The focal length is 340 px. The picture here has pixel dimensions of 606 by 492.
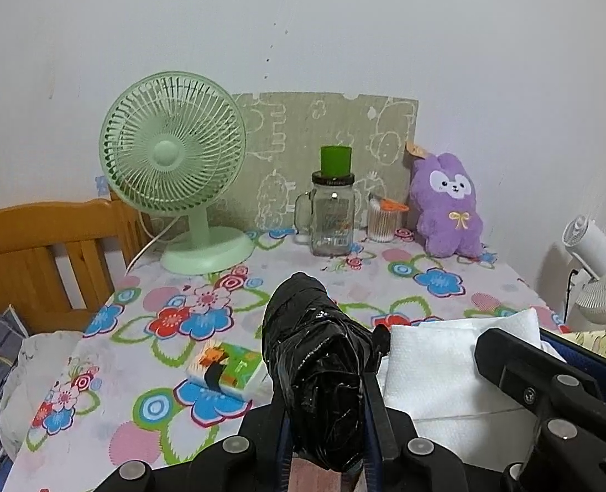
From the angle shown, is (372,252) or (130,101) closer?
(130,101)

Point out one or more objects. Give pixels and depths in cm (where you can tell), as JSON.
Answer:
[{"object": "cotton-swab tub", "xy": [384, 221], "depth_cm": 64.1}, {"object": "small colourful pack", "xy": [225, 367], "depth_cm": 31.8}, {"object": "bed headboard", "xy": [26, 260]}, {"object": "flowered tablecloth", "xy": [437, 287], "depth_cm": 50.1}, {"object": "green cap", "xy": [336, 161], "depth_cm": 54.4}, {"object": "green desk fan", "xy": [176, 171], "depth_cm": 43.8}]

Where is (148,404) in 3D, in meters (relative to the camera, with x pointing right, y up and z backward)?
(-0.162, -0.157, -0.296)

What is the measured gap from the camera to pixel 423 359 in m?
0.122

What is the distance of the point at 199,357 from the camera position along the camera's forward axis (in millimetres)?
334

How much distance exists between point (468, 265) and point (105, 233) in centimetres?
74.1

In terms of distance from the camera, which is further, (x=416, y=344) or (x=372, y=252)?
(x=372, y=252)

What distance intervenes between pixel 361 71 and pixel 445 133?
0.220 m

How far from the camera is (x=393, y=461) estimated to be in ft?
0.210

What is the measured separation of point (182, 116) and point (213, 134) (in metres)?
0.050

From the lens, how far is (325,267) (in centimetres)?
56.1

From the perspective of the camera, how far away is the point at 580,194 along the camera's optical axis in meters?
0.704

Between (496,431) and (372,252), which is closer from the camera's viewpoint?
(496,431)

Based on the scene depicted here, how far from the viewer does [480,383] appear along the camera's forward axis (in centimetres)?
10.8

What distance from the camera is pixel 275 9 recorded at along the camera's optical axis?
0.540 meters

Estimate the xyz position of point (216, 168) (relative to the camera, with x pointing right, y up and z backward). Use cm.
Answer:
(-12.1, 10.9, -45.8)

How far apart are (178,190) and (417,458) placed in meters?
0.459

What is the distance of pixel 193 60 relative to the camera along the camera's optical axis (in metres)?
0.572
